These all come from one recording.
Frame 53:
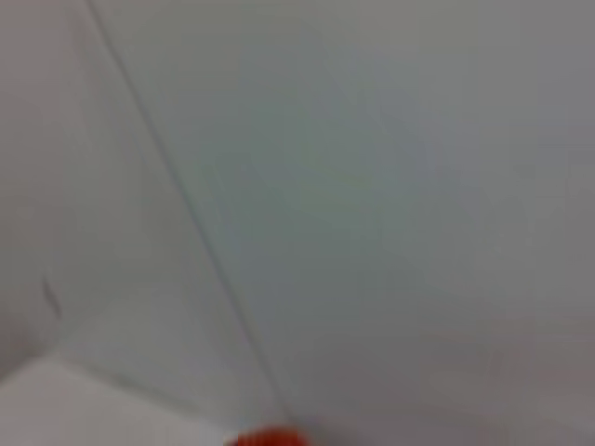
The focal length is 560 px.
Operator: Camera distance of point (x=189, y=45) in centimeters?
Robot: 34.1 centimeters.
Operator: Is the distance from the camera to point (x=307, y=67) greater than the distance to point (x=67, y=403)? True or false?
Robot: False.
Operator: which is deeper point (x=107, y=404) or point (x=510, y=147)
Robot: Point (x=107, y=404).
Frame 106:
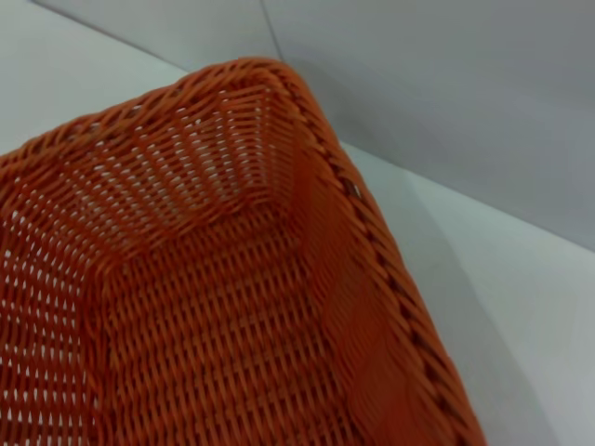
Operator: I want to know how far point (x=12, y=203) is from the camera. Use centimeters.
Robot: 30.2 centimeters.
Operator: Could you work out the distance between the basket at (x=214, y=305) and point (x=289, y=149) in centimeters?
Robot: 10.1 centimeters.
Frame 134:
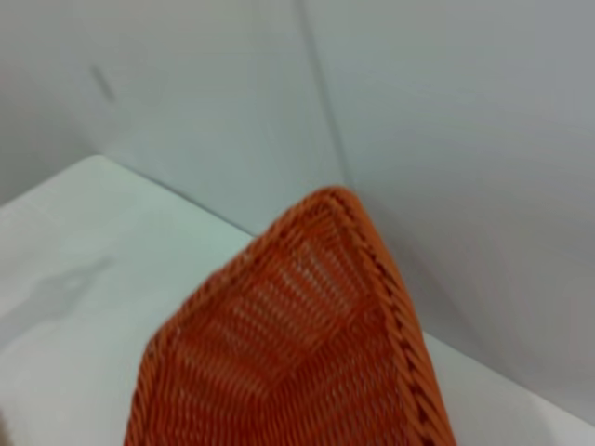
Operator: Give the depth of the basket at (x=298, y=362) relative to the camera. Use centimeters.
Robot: 41.8 centimeters.
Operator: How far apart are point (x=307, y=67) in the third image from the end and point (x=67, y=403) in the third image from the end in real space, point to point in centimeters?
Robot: 68.0 centimeters.
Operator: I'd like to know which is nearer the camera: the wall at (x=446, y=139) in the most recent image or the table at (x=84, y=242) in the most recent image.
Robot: The wall.
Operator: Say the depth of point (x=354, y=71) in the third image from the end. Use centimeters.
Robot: 28.1 centimeters.
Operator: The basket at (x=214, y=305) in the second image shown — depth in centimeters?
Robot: 33.0 centimeters.
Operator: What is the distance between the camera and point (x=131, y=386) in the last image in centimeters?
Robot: 47.3 centimeters.
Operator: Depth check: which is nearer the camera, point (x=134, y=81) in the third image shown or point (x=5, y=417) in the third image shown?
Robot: Point (x=5, y=417) in the third image shown.
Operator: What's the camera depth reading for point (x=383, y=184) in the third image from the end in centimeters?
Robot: 30.9 centimeters.
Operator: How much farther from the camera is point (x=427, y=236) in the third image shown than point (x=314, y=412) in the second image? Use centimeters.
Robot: 7.9 centimeters.
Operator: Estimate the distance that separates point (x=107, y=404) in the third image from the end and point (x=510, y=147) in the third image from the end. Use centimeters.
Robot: 66.8 centimeters.
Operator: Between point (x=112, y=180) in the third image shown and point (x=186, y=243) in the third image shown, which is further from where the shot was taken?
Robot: Point (x=112, y=180) in the third image shown.
